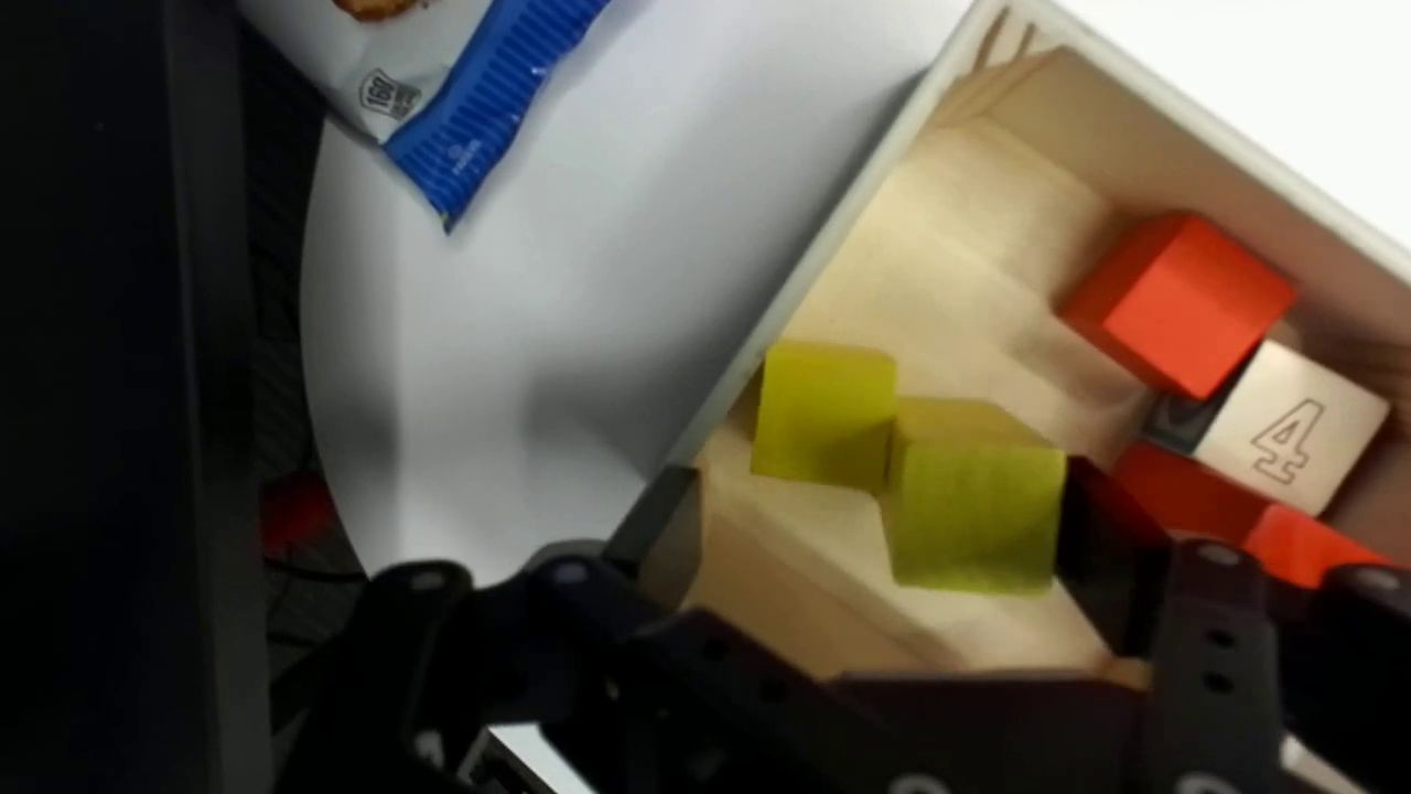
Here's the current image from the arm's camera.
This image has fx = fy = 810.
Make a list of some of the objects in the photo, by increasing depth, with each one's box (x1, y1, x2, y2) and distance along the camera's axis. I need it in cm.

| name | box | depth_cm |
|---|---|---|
| wooden number block | [883, 399, 1066, 593] | 14.9 |
| wooden number block | [751, 341, 896, 493] | 17.1 |
| wooden number block | [1145, 341, 1389, 515] | 17.2 |
| wooden number block | [1059, 213, 1295, 399] | 17.2 |
| blue snack bag | [241, 0, 608, 232] | 18.8 |
| wooden box | [671, 0, 1411, 676] | 19.2 |

